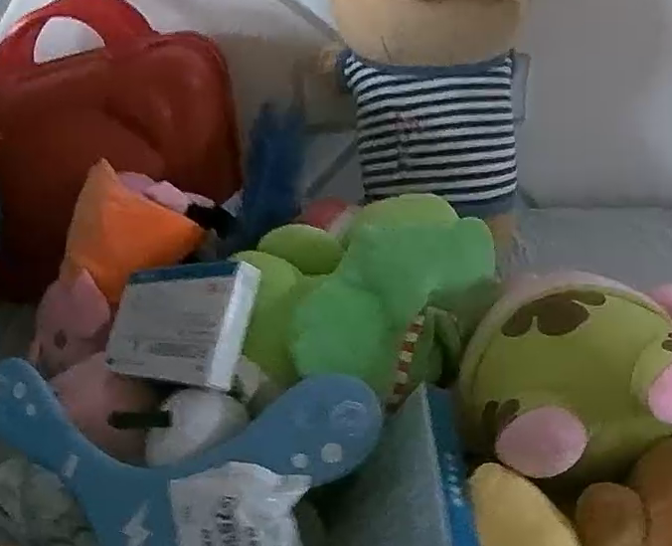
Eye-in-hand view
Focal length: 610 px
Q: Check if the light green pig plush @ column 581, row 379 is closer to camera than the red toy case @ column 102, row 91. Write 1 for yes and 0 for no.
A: 1
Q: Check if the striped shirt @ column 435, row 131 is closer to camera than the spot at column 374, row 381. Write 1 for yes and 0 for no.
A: 0
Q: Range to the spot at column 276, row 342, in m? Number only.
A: 0.333
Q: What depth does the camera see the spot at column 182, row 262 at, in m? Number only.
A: 0.458
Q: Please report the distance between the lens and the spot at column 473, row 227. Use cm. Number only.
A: 40.1
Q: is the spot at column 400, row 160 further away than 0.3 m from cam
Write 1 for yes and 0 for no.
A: 1
